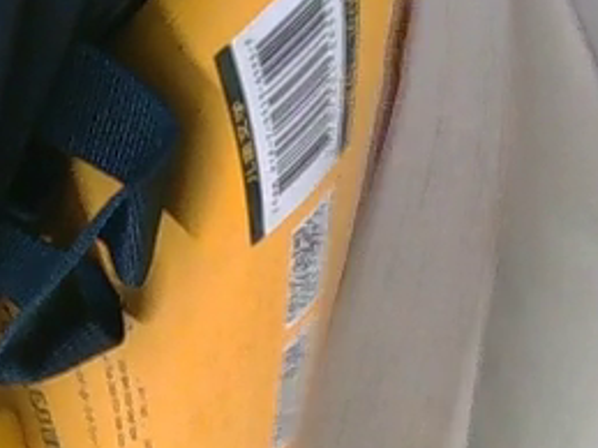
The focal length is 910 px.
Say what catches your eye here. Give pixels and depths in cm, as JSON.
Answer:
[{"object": "barcode label", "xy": [294, 81], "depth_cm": 13.0}]

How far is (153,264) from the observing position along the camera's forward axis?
0.17 meters

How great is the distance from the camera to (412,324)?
0.10 meters

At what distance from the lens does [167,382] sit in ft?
0.55

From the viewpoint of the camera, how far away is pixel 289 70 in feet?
0.43

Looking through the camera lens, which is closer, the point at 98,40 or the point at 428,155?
the point at 428,155

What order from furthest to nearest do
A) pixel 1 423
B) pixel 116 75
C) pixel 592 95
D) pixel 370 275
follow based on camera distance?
pixel 1 423 > pixel 116 75 > pixel 592 95 > pixel 370 275

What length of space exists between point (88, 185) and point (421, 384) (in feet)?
0.32

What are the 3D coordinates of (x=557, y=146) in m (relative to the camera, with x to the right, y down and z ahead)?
(0.034, -0.010, 0.124)

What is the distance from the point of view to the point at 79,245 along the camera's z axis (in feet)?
0.54

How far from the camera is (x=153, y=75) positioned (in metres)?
0.16

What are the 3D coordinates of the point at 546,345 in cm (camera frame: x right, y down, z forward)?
(3.4, 1.7, 12.9)

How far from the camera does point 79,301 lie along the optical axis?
0.552ft

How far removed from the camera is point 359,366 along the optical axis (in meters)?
0.09

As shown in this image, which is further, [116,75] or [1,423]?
[1,423]

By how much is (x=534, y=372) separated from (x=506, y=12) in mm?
50
